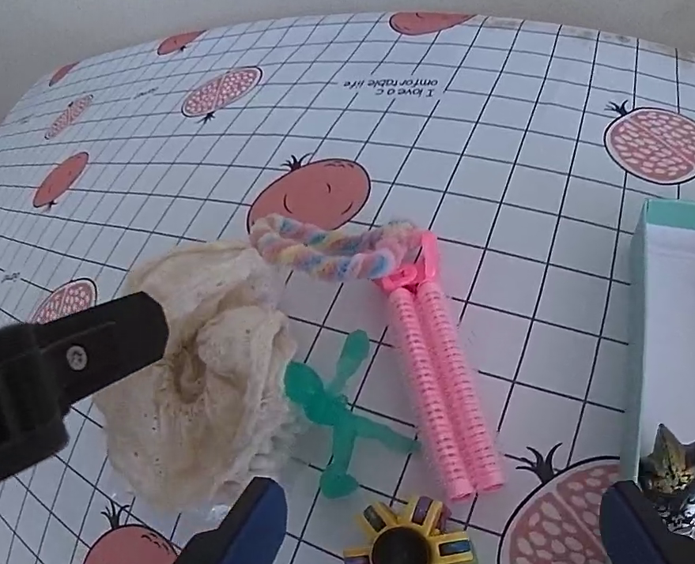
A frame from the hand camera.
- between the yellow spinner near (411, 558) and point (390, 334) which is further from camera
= point (390, 334)
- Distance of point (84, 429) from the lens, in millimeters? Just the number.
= 228
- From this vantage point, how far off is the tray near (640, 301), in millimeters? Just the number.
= 162
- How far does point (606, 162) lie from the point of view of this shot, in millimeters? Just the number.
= 226
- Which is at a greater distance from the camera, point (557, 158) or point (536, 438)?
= point (557, 158)
